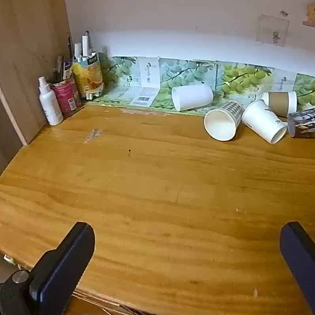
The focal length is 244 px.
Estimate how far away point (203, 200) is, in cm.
41.5
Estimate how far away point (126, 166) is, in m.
0.473
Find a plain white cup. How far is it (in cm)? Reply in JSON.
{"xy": [193, 97], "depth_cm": 57.1}
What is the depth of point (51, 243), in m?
0.351
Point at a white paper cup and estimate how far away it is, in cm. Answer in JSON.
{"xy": [265, 122], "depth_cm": 48.9}
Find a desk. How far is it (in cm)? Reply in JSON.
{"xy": [184, 194], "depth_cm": 42.4}
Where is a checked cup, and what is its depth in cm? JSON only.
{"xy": [224, 121], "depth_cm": 49.7}
